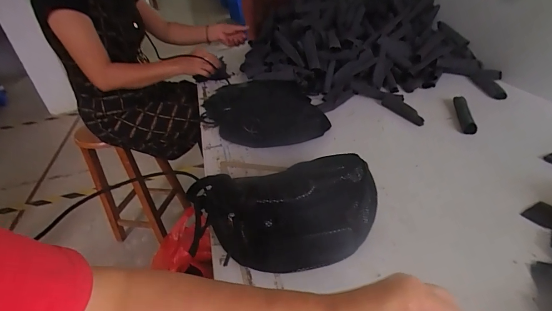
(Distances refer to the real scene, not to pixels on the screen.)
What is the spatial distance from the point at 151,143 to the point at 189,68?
361 mm

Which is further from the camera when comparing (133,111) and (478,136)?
(133,111)

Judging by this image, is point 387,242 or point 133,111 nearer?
point 387,242

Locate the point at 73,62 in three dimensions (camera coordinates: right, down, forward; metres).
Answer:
(-0.657, -0.302, 1.031)

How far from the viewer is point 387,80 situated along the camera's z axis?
3.192 feet

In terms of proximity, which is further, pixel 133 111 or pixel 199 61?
pixel 133 111

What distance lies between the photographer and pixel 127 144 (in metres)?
1.236

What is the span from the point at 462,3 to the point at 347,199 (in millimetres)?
958

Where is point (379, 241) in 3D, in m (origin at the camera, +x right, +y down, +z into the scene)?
(0.164, 0.136, 0.503)

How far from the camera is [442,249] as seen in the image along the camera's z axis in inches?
18.35

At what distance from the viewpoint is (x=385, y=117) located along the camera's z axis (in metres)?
0.812

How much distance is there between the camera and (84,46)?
1.005 m

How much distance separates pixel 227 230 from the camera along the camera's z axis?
47.5cm

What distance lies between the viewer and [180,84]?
1.334 meters

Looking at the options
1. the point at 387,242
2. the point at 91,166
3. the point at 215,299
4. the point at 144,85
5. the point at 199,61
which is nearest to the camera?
the point at 215,299

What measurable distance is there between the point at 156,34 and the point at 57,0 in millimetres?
469

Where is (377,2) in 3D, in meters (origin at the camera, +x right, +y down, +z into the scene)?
(0.338, -0.508, 1.054)

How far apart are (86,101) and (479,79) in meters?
1.280

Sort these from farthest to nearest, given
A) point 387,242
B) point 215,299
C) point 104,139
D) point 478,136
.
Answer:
1. point 104,139
2. point 478,136
3. point 387,242
4. point 215,299

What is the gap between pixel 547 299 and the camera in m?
0.392

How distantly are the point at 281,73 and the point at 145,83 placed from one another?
472 mm

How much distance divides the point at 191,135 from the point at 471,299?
39.83 inches

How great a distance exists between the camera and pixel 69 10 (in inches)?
38.00
